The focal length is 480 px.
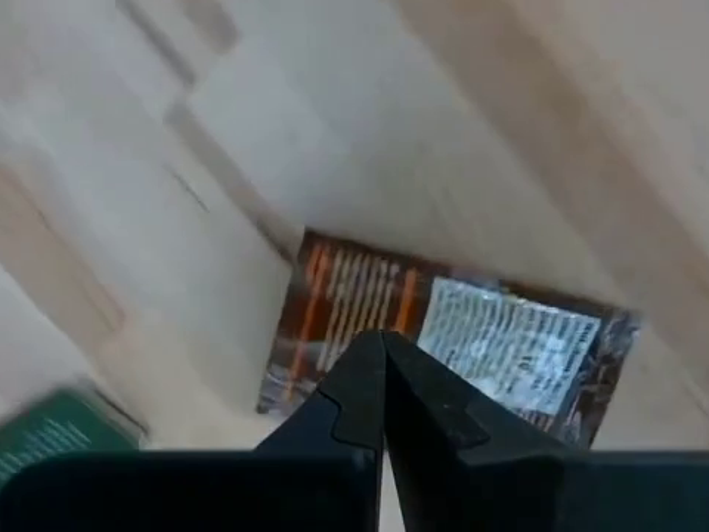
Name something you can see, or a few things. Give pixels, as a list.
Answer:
- flat brown printed packet [448, 355]

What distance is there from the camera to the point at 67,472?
34 millimetres

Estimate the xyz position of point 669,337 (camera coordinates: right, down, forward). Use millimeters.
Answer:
(115, 26, 177)

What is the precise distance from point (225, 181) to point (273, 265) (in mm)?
36

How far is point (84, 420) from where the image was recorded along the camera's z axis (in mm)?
176

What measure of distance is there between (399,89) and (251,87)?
53 mm

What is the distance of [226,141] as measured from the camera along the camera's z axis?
0.174 m

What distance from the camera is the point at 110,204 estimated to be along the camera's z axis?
180mm

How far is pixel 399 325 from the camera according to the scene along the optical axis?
18.0 centimetres

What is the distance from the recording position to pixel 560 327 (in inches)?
7.02

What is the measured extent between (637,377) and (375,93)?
0.464 feet

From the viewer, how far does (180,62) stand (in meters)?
0.170

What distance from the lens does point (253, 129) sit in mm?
173

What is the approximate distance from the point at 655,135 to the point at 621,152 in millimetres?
12

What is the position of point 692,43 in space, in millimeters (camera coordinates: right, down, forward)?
(111, -73, 161)
